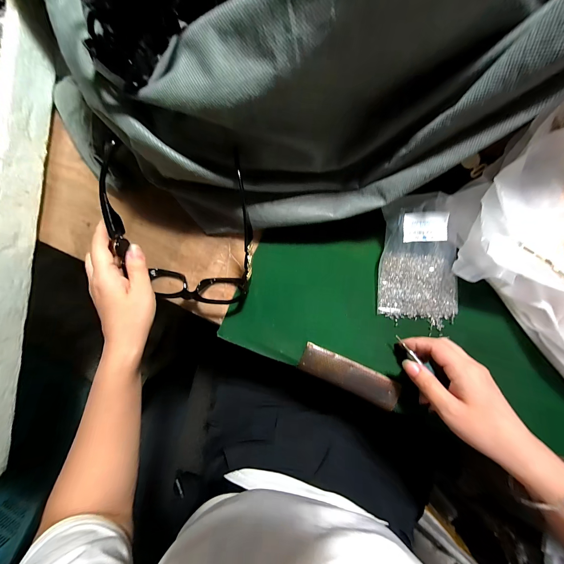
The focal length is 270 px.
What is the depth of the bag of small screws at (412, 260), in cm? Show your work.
Endpoints: (430, 193), (430, 328)
True size ≈ 14.8 cm
Apparent size = 328 − 193 = 135 px
Distance from the camera = focal length × true size / apparent size = 270 × 14.8 / 135 = 29.6 cm
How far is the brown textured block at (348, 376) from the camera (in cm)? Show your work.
Endpoints: (302, 353), (398, 400)
True size ≈ 12.4 cm
Apparent size = √((398 − 302)² + (400 − 353)²) = 107 px
Distance from the camera = focal length × true size / apparent size = 270 × 12.4 / 107 = 31.3 cm
